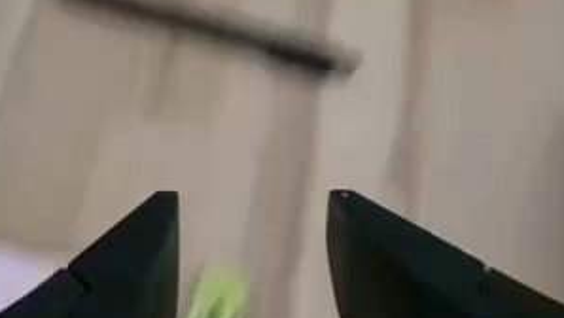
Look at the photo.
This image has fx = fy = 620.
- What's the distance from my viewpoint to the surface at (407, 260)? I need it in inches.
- 3.1in
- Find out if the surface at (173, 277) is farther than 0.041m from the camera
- yes
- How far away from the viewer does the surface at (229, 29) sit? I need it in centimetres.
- 27.9cm
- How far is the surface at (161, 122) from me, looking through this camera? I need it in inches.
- 10.2in
